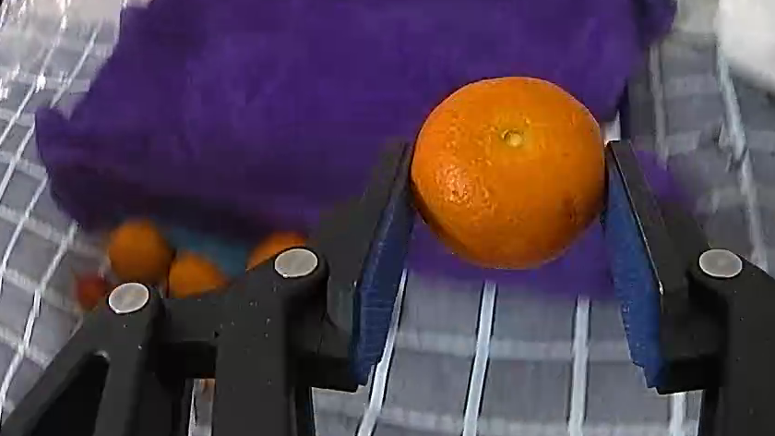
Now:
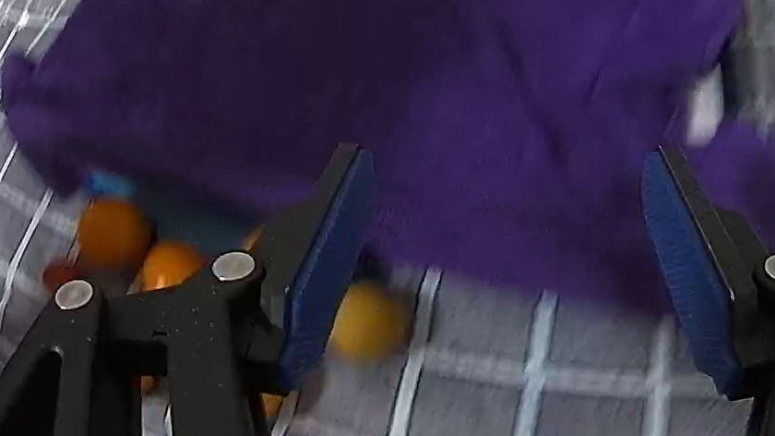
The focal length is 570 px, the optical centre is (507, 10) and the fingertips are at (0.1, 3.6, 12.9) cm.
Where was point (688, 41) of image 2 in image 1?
[595, 93]
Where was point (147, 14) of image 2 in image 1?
[162, 78]
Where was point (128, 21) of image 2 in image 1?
[151, 81]
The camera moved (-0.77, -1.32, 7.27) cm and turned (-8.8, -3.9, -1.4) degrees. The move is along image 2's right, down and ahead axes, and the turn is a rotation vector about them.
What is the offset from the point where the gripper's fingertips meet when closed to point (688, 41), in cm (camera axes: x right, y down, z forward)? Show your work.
In image 1: (595, 93)
Lens distortion: too large to triangulate
Depth ≈ 22.4 cm
Right of the camera ≈ 7.4 cm
Down from the camera ≈ 1.2 cm
Offset = (right, down, depth) - fingertips = (7.4, 1.2, 22.4) - (0.1, 3.6, 12.9) = (7.3, -2.4, 9.5) cm
Between the fingers? no
